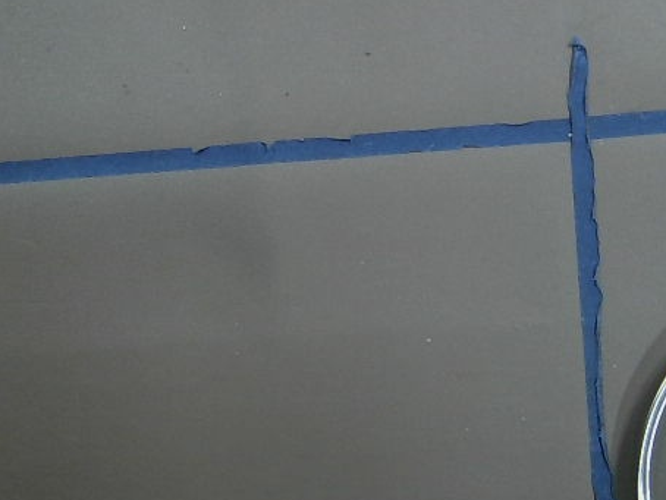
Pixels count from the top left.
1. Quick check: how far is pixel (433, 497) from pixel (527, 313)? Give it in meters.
Approximately 0.091 meters
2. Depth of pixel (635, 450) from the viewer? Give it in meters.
Approximately 0.285 meters
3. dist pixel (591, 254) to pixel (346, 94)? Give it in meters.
Approximately 0.127 meters
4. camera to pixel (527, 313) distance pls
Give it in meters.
Approximately 0.291 meters
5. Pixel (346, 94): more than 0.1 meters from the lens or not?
Yes
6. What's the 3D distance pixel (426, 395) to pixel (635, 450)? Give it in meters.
Approximately 0.093 meters
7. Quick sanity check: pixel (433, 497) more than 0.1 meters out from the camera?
Yes
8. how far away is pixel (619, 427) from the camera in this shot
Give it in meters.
Approximately 0.286 meters
